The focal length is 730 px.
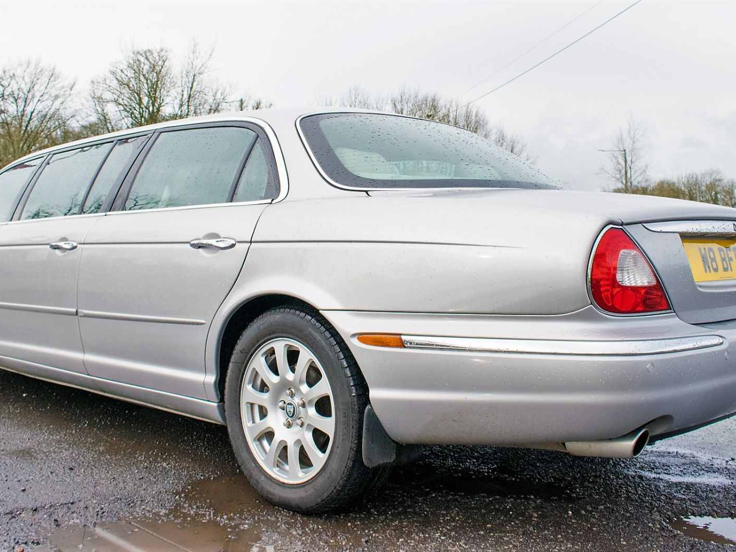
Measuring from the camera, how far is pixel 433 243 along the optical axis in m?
2.24

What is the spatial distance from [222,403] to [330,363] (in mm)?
661

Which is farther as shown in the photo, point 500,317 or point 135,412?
point 135,412

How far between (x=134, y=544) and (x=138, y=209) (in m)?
1.60

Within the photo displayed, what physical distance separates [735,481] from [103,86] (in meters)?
29.5

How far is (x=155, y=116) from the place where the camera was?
27.9 metres

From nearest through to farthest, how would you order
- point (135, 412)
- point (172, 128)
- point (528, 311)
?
point (528, 311)
point (172, 128)
point (135, 412)

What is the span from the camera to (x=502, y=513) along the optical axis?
2.57 meters

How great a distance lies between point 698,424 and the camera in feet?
7.30

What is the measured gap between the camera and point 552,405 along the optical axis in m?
2.09

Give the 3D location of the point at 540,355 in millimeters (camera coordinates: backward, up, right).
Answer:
(-2074, -226, 488)

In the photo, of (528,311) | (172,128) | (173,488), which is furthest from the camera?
(172,128)

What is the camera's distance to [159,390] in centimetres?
306

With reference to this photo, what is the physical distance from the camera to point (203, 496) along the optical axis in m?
2.71

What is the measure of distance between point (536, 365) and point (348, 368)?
0.62 meters

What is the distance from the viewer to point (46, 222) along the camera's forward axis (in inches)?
150

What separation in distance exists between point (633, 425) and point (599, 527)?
1.91 feet

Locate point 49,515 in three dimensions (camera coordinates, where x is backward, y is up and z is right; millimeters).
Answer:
(-2524, -844, -1121)

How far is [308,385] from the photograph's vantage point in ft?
8.31

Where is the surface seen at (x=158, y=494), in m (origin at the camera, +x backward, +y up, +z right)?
(-2.74, -0.83, -0.80)

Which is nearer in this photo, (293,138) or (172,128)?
(293,138)

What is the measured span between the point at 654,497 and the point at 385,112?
6.68 feet

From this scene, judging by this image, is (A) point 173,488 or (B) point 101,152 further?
(B) point 101,152
